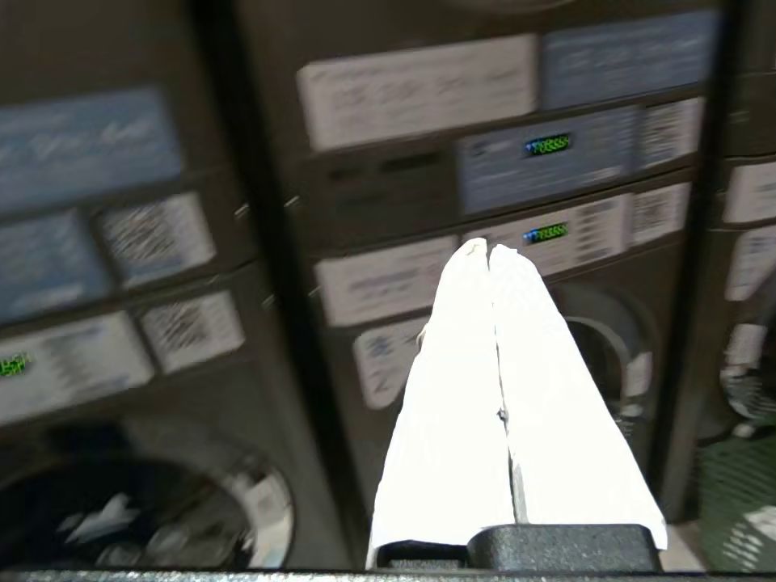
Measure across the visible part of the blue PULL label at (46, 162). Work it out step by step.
Physical size: about 10.0 cm
Endpoints: (35, 104), (54, 203)
Size in the image = sqrt((54 - 35)^2 + (203 - 104)^2) = 101 px
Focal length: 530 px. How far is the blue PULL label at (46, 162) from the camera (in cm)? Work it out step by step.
Depth = focal length * physical size / size in the image = 530 * 10.0 / 101 = 52.5 cm
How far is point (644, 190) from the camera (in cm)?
83.1
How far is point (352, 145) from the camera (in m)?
0.639
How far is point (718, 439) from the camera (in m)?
1.216
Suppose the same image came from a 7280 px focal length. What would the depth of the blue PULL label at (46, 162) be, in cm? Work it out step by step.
Depth = focal length * physical size / size in the image = 7280 * 10.0 / 101 = 720.8 cm
